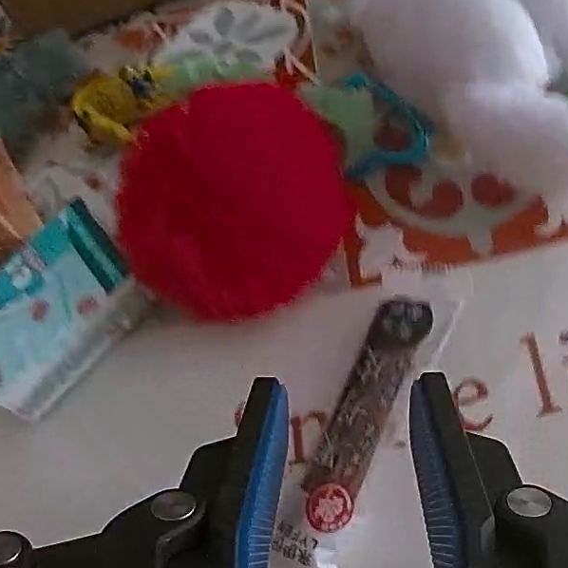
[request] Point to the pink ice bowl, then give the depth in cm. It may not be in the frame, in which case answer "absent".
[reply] absent
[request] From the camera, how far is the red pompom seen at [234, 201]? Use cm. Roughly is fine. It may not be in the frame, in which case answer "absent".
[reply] about 16cm
